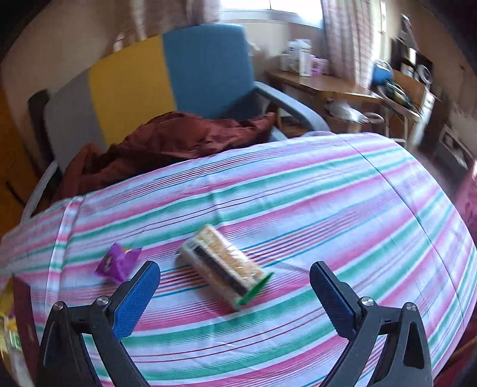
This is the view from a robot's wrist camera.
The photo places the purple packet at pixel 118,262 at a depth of 0.185 m.
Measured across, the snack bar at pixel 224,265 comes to 0.050 m.
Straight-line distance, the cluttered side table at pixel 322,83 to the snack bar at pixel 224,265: 0.947 m.
